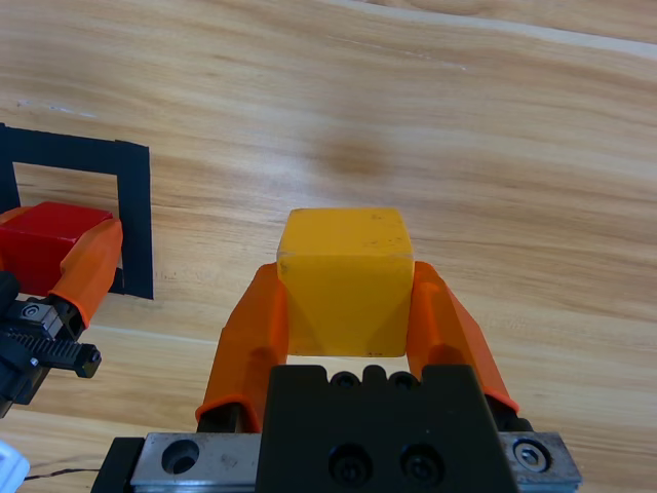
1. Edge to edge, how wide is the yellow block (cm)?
4.0 cm
